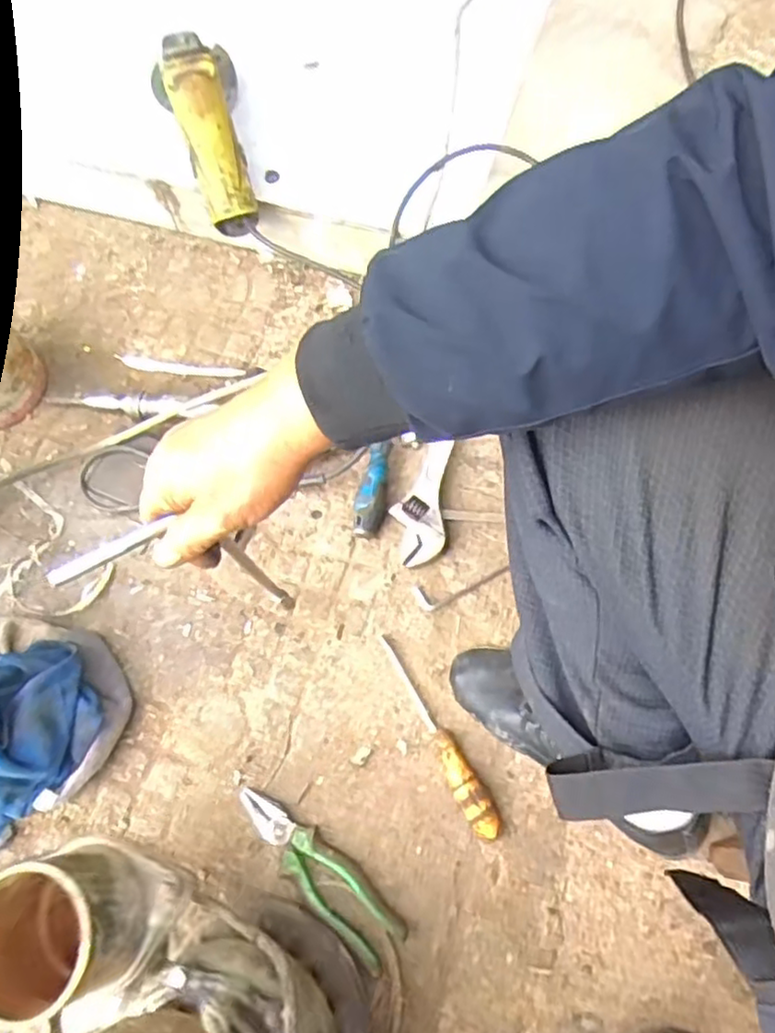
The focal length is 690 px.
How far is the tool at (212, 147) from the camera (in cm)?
85.0
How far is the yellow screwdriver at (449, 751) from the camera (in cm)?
68.8
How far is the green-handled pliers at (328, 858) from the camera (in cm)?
64.4
